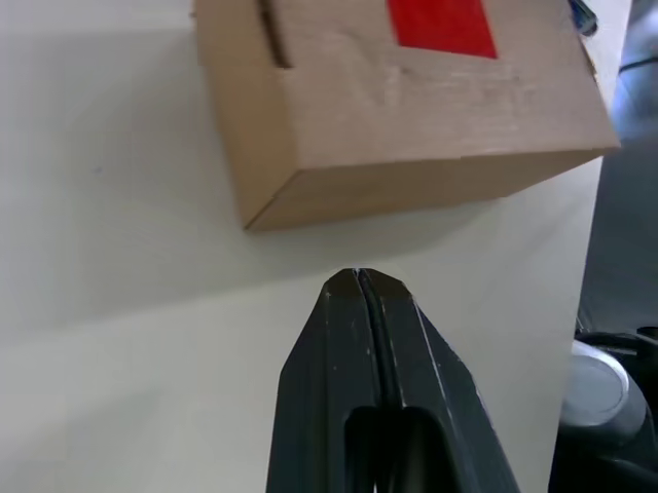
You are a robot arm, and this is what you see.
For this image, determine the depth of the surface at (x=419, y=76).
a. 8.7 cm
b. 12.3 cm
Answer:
b. 12.3 cm
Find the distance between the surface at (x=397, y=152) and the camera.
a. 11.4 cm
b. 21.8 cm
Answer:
a. 11.4 cm
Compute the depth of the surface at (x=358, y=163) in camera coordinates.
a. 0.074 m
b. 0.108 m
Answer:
b. 0.108 m
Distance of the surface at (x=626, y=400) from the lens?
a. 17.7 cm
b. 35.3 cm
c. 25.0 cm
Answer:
b. 35.3 cm
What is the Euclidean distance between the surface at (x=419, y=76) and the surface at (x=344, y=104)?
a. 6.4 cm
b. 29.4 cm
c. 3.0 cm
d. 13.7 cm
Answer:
c. 3.0 cm
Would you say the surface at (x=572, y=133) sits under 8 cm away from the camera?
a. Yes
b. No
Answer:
b. No
